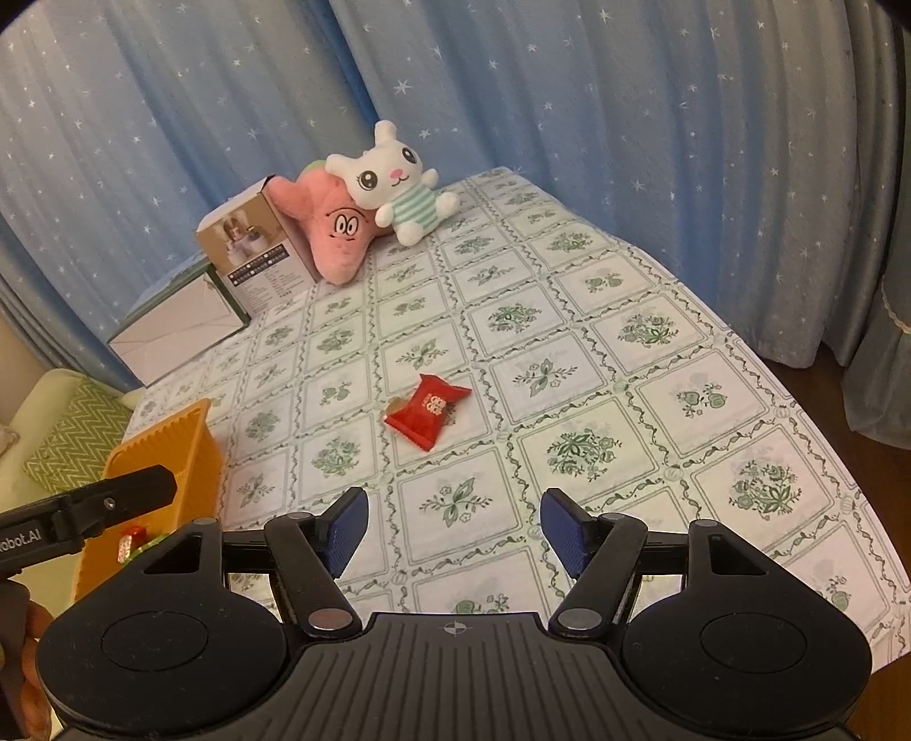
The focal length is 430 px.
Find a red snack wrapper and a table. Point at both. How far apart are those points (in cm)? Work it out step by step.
Red snack wrapper: at (428, 409), depth ~ 35.6 cm
Table: at (655, 354), depth ~ 33.1 cm
Gap in the image plane ~ 19.6 cm
Depth gap = 35.6 - 33.1 = 2.5 cm
Straight-line distance = sqrt(gap in the image plane**2 + depth gap**2) = sqrt(19.6**2 + 2.5**2) = 19.8 cm
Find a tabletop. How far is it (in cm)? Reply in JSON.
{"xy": [598, 354], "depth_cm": 35.5}
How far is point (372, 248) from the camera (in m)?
0.665
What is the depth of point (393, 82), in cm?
60.4
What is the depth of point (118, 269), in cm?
92.6
